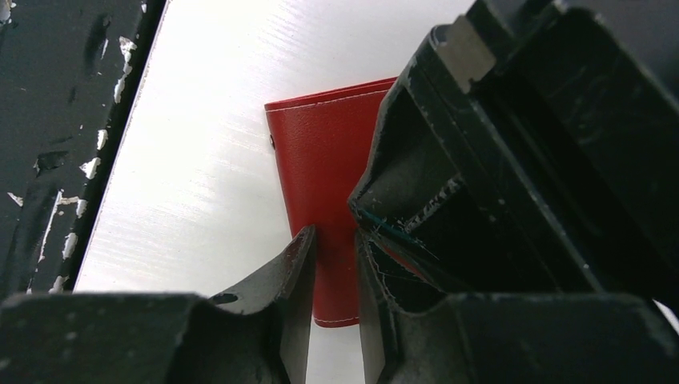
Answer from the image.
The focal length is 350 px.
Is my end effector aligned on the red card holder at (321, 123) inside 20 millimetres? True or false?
false
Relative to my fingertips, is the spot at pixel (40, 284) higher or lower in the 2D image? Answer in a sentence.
The spot at pixel (40, 284) is lower in the 2D image.
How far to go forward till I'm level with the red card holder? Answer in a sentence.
Along the gripper's pointing direction, the red card holder lies ahead of the fingertips by 28 millimetres.
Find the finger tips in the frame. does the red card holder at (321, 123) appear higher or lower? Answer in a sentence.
In the frame, the red card holder at (321, 123) appears higher than the finger tips.
